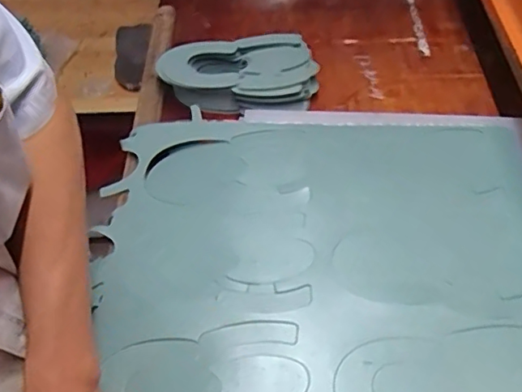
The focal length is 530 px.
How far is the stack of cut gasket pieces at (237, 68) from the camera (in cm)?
74.6
